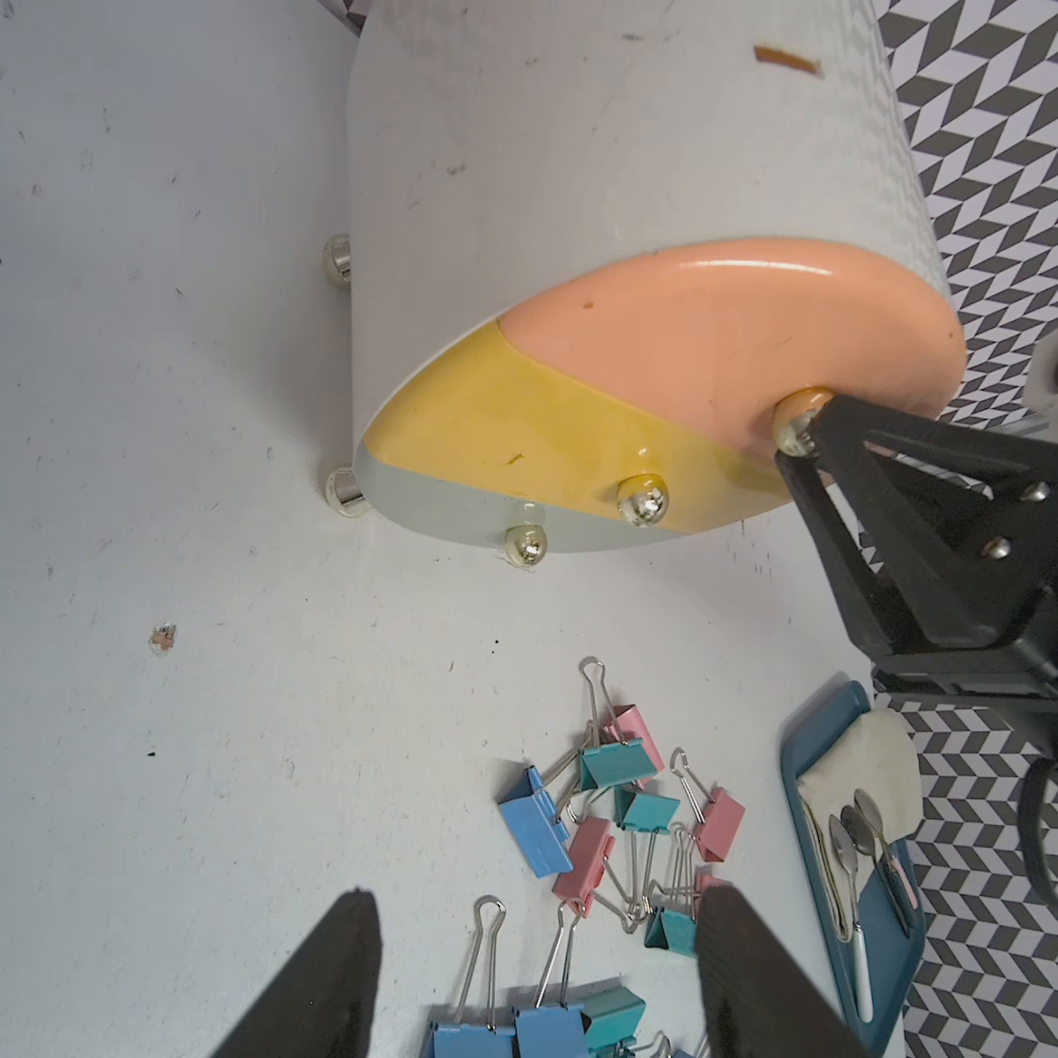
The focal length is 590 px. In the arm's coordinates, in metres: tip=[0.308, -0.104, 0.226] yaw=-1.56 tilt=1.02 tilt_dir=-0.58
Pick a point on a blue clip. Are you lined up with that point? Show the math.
Blue clip: pixel (527, 806)
Where the gripper would land, going straight down: (170, 822)
Error right in the picture: about 0.181 m
Error up in the picture: about 0.000 m
Picture right, in the arm's axes = (cos(yaw), sin(yaw)) = (cos(-1.56), sin(-1.56)) = (0.011, -1.000)
Picture up, in the arm's axes = (-sin(yaw), cos(yaw)) = (1.000, 0.011)
Move = error right * picture right + error up * picture up = 0.181 * (0.011, -1.000) + 0.000 * (1.000, 0.011) = (0.002, -0.181) m
Goal = tip + move = (0.308, -0.104) + (0.002, -0.181) = (0.310, -0.285) m
Length of the move = sqrt(0.002^2 + (-0.181)^2) = 0.181 m
Lined up (within 0.02 m)? 0.181 >= 0.02, so no
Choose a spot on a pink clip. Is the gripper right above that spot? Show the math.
Pink clip: pixel (592, 846)
Where the gripper would land, going straight down: (170, 822)
Error right in the picture: about 0.243 m
Error up in the picture: about -0.025 m
Picture right, in the arm's axes = (cos(yaw), sin(yaw)) = (cos(-1.56), sin(-1.56)) = (0.011, -1.000)
Picture up, in the arm's axes = (-sin(yaw), cos(yaw)) = (1.000, 0.011)
Move = error right * picture right + error up * picture up = 0.243 * (0.011, -1.000) + (-0.025) * (1.000, 0.011) = (-0.022, -0.243) m
Goal = tip + move = (0.308, -0.104) + (-0.022, -0.243) = (0.286, -0.347) m
Length of the move = sqrt((-0.022)^2 + (-0.243)^2) = 0.244 m
Lined up (within 0.02 m)? 0.244 >= 0.02, so no
